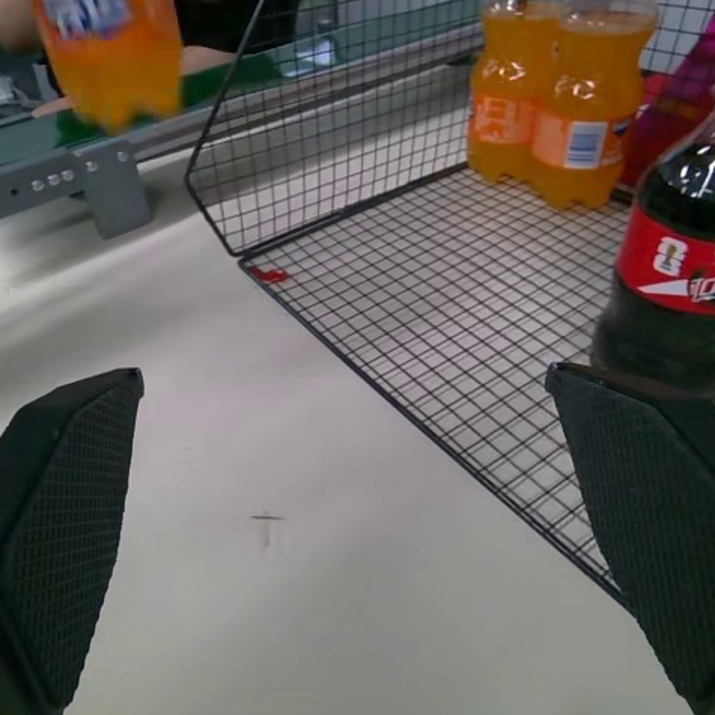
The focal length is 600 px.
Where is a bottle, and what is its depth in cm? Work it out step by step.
Location: (593, 97)
Edge pixels: (548, 87), (636, 109)
Apparent span = sqrt((636 - 548)^2 + (109 - 87)^2) = 91 px
Actual span ≈ 5.6 cm
Depth = focal length * actual span / apparent span = 600 * 5.6 / 91 = 36.9 cm
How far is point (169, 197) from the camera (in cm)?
49.5
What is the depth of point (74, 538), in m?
0.072
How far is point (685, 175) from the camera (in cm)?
22.4
